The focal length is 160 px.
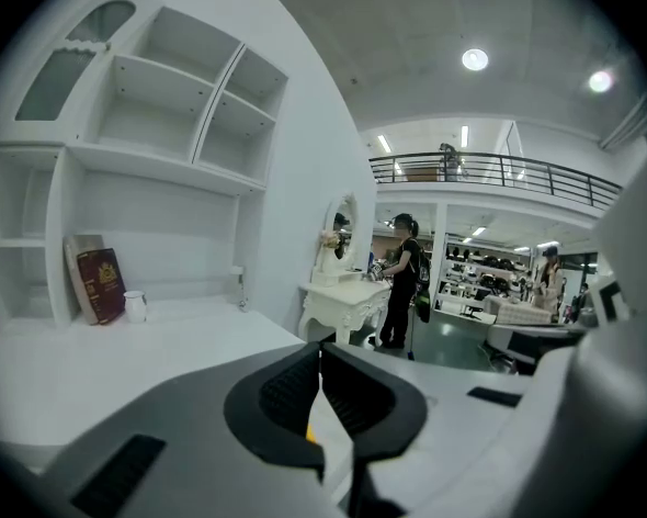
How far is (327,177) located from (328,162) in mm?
130

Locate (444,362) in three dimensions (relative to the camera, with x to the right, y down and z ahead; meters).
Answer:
(1.501, 1.271, 1.579)

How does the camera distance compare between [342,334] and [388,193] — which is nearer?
[342,334]

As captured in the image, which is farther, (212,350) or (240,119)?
(240,119)

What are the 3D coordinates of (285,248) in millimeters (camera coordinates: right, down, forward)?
(-254, -71, 1092)

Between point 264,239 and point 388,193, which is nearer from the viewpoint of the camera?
point 264,239

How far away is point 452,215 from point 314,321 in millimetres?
4402

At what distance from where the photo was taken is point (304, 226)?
1.203 metres

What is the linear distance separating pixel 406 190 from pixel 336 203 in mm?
3141

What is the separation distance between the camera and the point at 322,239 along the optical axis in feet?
4.401

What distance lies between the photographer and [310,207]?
1229 millimetres

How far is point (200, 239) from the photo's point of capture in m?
0.661

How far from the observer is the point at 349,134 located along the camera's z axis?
1519 millimetres

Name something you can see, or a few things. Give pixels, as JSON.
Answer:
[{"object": "yellow screwdriver", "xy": [310, 432]}]

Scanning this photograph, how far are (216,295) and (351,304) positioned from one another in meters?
0.772

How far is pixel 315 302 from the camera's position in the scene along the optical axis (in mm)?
1200

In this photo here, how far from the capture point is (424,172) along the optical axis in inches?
140.45

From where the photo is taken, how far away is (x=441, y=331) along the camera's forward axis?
2449 mm
